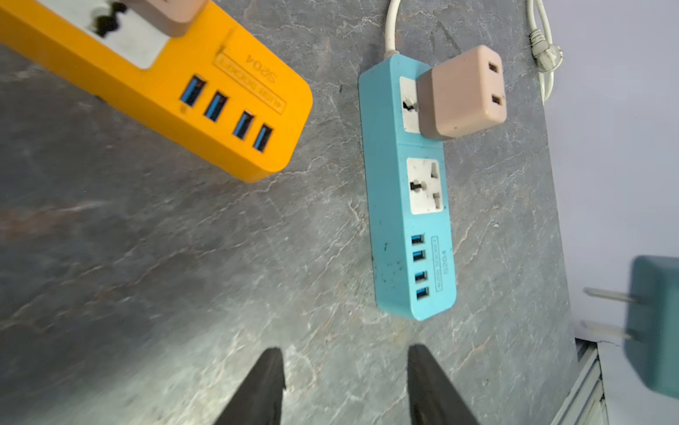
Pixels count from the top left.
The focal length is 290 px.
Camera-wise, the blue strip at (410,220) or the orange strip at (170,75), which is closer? The orange strip, I think.
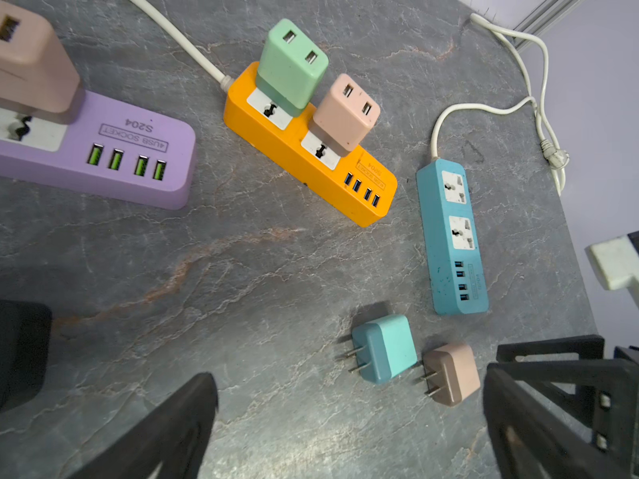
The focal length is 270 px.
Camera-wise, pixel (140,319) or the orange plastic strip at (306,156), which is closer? Pixel (140,319), I think.
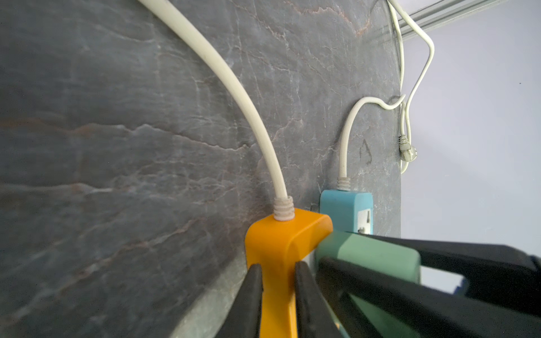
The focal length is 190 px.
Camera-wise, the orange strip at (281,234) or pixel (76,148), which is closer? Pixel (76,148), I think.
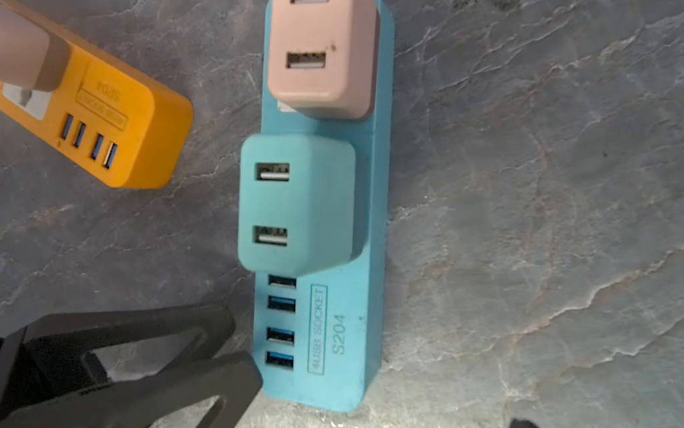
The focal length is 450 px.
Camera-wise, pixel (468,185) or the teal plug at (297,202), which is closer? The teal plug at (297,202), I think.
